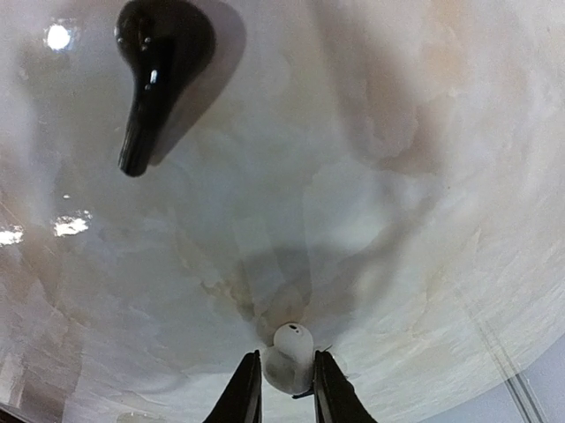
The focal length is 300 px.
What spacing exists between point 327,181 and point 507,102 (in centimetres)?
5.3

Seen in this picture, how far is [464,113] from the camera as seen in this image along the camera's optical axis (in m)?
0.06

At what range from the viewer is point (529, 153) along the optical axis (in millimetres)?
71

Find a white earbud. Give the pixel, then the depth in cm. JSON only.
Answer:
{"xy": [288, 356], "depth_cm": 8.8}

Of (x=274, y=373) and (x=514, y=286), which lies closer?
(x=274, y=373)

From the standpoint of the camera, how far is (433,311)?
115 mm

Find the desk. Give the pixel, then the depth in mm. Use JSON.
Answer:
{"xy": [415, 159], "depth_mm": 66}

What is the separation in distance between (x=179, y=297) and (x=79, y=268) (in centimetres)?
3.1

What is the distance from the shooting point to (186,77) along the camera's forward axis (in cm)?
4.5

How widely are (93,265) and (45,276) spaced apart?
21 mm

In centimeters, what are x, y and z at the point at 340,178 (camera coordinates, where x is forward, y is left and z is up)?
(6.6, -1.3, 0.7)

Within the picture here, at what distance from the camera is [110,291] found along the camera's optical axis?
77mm

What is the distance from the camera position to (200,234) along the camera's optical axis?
0.229 feet

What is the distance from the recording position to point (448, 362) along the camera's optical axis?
174 mm

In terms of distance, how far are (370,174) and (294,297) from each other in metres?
0.04

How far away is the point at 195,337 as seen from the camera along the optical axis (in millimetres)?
97

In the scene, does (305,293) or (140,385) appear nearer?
(305,293)

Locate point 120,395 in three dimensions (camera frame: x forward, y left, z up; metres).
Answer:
(0.129, 0.091, -0.103)

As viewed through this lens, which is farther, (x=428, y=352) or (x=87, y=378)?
(x=428, y=352)
